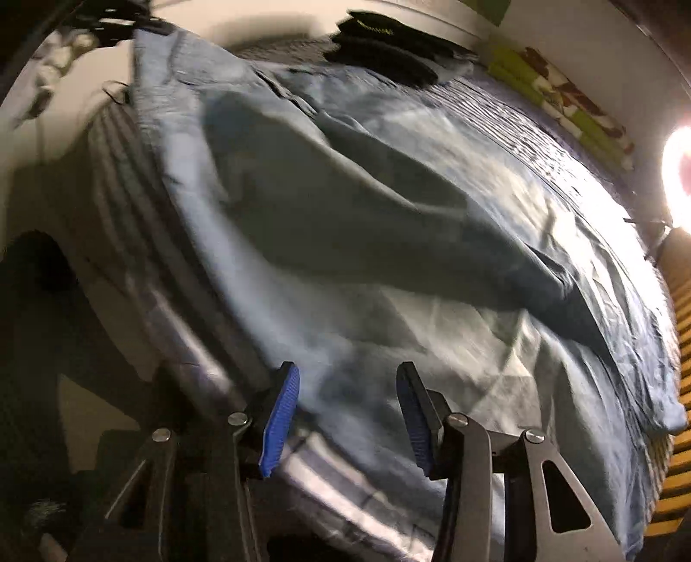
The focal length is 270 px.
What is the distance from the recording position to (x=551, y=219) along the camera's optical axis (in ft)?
0.744

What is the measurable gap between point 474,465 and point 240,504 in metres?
0.055

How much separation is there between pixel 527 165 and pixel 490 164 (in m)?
0.100

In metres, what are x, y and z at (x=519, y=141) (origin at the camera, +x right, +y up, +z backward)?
(0.294, 0.269, -0.321)

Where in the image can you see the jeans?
(389, 242)

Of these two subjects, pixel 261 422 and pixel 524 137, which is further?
pixel 524 137

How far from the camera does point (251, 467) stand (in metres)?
0.058

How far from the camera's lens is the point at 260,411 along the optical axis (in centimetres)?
7.6

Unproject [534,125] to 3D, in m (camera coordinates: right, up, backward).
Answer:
(0.470, 0.436, -0.429)

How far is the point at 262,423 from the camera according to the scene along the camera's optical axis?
2.78 inches

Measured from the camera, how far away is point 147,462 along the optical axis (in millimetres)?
47

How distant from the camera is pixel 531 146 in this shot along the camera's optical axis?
0.327m

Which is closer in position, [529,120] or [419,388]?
[419,388]

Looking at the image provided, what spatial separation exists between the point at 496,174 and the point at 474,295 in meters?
0.176

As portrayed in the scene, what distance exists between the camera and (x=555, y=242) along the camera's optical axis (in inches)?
8.17

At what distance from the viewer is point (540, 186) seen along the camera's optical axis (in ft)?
0.840

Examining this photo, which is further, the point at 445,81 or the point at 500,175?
the point at 445,81

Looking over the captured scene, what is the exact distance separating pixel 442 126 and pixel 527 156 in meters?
0.160
